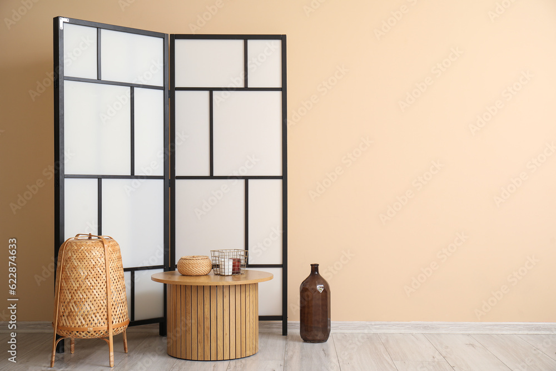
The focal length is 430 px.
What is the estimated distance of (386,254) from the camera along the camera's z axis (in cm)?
334

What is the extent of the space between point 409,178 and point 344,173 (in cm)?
51

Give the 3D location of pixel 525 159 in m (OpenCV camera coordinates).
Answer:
(1.95, -0.21, 3.35)

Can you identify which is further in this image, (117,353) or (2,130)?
(2,130)

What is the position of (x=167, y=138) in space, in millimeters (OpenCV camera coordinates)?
(-822, -352, 3170)

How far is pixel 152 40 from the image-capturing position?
3137 mm

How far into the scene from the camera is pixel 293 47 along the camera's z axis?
3398mm

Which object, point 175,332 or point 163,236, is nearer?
point 175,332

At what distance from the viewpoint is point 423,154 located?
3.36 metres

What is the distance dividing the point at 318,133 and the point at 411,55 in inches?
38.0

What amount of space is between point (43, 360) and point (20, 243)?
111 cm

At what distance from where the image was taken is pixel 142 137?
3088mm

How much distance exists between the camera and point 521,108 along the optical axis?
336 cm

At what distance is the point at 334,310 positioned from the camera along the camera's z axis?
10.9ft

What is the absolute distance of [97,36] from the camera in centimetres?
294

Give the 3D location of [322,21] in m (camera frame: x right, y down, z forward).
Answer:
(0.36, -1.30, 3.40)

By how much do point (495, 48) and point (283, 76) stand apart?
1.71m

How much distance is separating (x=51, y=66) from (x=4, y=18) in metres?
0.53

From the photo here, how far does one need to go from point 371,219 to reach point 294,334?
3.48ft

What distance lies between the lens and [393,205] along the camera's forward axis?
11.0ft

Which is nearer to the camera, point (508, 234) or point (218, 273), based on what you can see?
point (218, 273)
